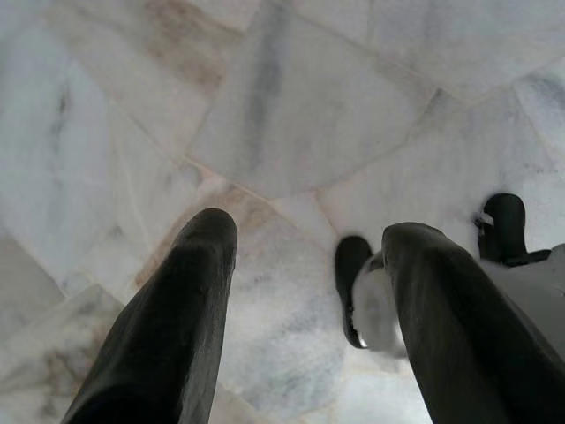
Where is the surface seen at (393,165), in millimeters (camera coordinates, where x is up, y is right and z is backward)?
(81, 190, -628)

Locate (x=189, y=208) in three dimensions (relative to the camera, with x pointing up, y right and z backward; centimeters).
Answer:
(0.8, -17.4, -65.4)

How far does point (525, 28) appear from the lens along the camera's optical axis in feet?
1.991

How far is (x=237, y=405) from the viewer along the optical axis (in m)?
0.666

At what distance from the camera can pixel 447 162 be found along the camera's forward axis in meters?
0.623

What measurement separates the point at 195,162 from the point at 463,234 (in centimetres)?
49.3

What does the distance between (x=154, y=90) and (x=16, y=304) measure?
0.486 m

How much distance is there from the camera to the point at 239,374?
66.2 centimetres

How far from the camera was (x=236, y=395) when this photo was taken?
0.665m

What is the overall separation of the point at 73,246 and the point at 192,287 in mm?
721

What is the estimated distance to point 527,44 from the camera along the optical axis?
0.608 m

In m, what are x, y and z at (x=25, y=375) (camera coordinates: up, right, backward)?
(-0.316, -0.502, -0.692)

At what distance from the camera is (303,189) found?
638 mm

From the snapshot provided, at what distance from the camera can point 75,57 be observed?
656 millimetres

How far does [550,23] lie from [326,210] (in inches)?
19.39

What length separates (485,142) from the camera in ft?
2.028

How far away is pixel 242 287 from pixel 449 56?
0.545m

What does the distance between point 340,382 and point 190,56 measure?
25.46 inches
